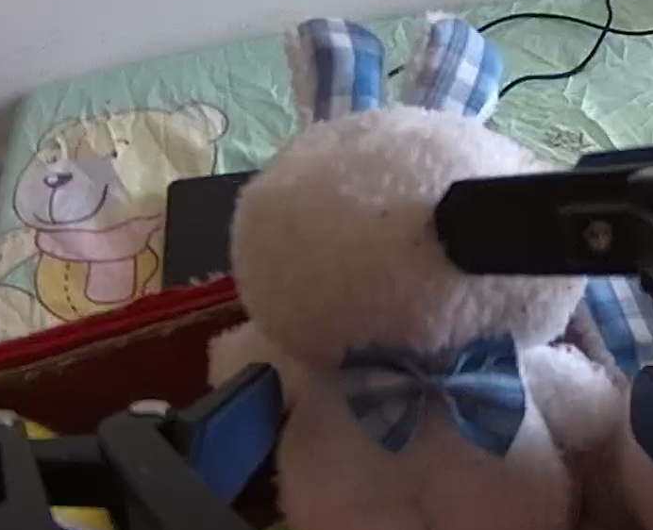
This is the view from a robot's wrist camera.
Query: distance the surface at [38, 103] and the surface at [214, 439]
[m] No need to be exact. Tell me briefly.
Result: Straight line: 0.48 m.
Query: distance the surface at [170, 34] and the surface at [527, 117]
[m] No need to be exact. Tell me briefly.
Result: Straight line: 0.29 m.
Query: distance the surface at [326, 205] and the surface at [202, 43]
[m] No need to be exact. Tell me briefly.
Result: Straight line: 0.46 m.
Query: Depth estimate for the surface at [38, 103], please. [m] No need to be exact. Tell me briefly.
Result: About 0.52 m.
